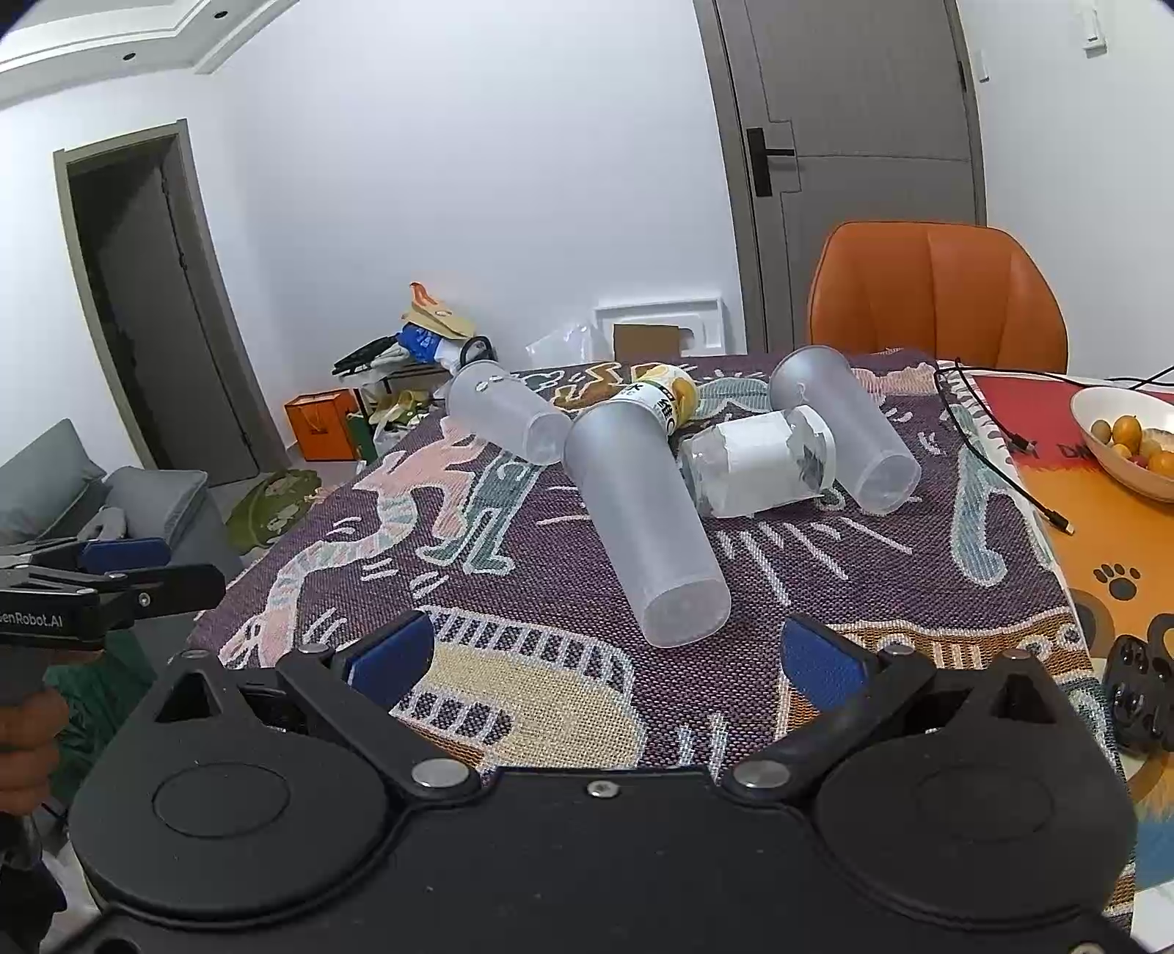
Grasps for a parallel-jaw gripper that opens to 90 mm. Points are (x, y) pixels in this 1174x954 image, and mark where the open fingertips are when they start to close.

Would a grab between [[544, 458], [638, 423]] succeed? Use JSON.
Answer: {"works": false, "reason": "slips"}

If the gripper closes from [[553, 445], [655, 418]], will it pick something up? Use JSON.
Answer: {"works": false, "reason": "slips"}

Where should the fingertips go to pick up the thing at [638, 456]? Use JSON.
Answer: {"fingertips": [[582, 536], [703, 496]]}

